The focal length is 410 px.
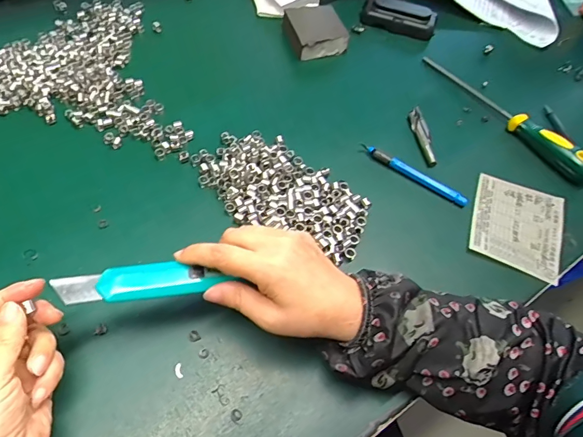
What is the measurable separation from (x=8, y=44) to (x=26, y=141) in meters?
0.162

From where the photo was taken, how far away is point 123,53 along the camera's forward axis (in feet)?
1.637

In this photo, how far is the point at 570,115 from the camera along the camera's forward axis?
19.99 inches

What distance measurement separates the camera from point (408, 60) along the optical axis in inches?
22.61

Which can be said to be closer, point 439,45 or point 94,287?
point 94,287

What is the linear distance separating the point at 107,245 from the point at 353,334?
23.7 centimetres

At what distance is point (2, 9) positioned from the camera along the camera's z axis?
52.5 cm

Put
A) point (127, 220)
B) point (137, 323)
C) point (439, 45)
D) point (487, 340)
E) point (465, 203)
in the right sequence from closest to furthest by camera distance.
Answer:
point (487, 340)
point (137, 323)
point (127, 220)
point (465, 203)
point (439, 45)

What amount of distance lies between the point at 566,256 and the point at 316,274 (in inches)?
11.56

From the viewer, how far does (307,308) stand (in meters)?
0.276

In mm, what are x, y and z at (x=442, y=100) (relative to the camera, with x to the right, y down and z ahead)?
(197, -154, 540)

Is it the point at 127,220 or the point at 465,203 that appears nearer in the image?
the point at 127,220

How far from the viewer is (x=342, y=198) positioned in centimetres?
41.7

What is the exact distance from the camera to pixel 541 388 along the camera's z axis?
295mm

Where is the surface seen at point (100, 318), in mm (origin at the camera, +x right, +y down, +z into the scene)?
(-159, 83, 330)

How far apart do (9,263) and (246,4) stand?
0.473 meters

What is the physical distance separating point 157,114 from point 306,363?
1.041ft

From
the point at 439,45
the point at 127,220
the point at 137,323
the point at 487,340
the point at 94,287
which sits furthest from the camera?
the point at 439,45

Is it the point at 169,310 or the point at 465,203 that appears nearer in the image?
the point at 169,310

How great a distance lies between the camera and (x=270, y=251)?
28.2 centimetres

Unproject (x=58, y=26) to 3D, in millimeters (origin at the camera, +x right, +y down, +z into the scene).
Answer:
(-303, -249, 513)

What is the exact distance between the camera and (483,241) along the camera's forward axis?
0.419 meters

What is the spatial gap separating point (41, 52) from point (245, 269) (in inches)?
16.58
